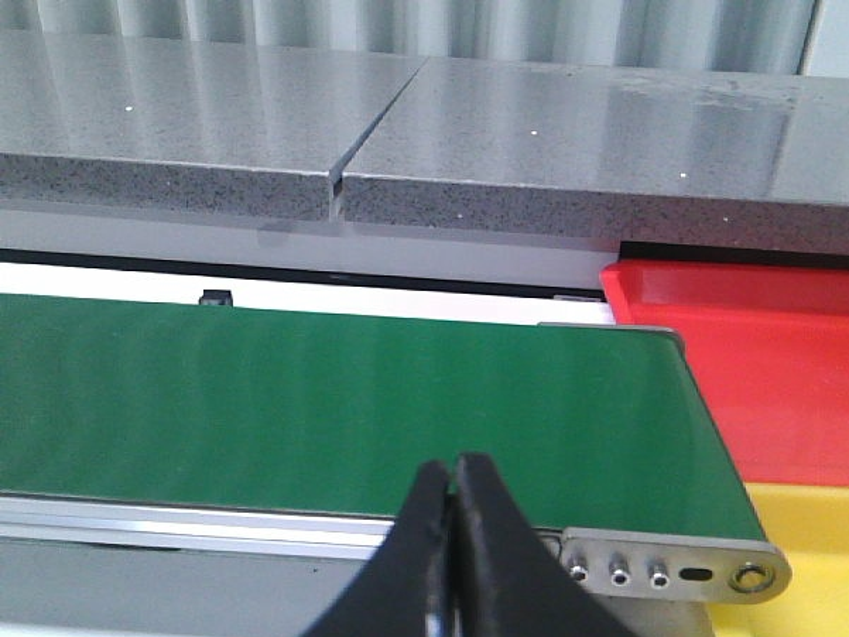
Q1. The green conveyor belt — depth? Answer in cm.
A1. About 30.6 cm

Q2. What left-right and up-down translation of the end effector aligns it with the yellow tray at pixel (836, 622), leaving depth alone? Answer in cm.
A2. 16.4 cm to the right / 15.6 cm down

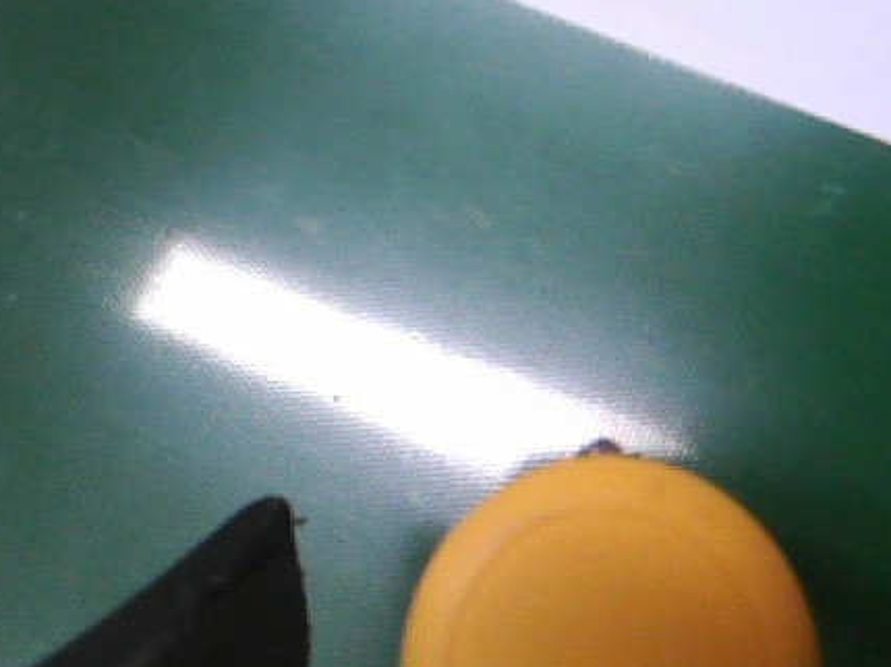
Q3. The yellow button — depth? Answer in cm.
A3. About 11.5 cm

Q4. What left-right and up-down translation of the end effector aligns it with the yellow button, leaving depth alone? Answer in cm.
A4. 0.0 cm to the left / 0.8 cm down

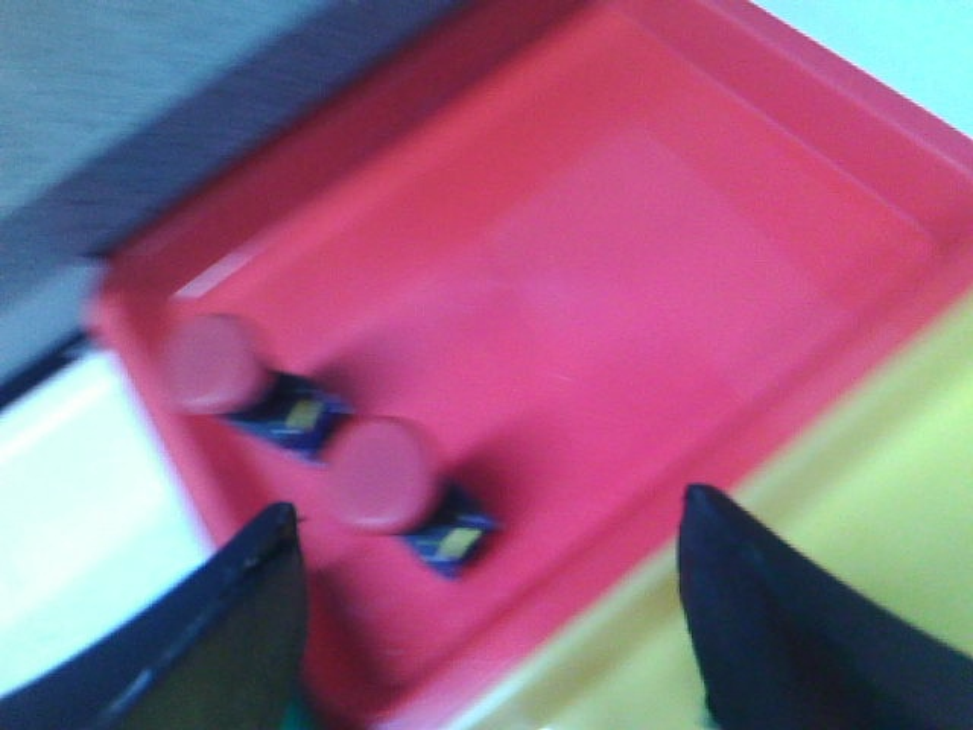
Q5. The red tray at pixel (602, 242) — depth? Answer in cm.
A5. About 34.0 cm

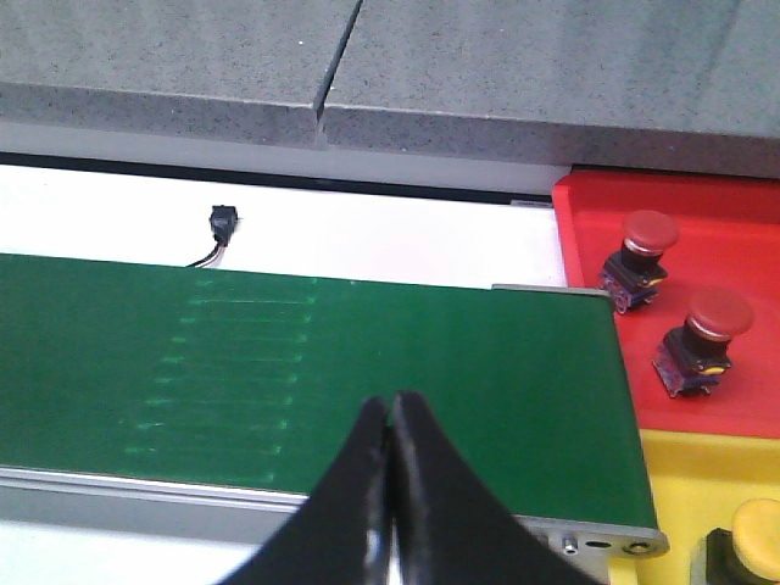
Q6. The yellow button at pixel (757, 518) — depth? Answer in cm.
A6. About 28.4 cm

